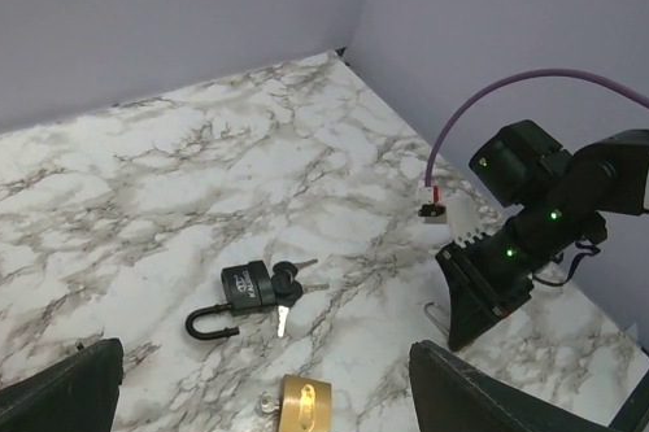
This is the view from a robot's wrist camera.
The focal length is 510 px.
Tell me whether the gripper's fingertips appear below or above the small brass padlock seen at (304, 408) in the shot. above
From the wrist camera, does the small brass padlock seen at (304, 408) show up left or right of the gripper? right
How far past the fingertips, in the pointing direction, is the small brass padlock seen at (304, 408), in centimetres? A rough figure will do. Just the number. 15
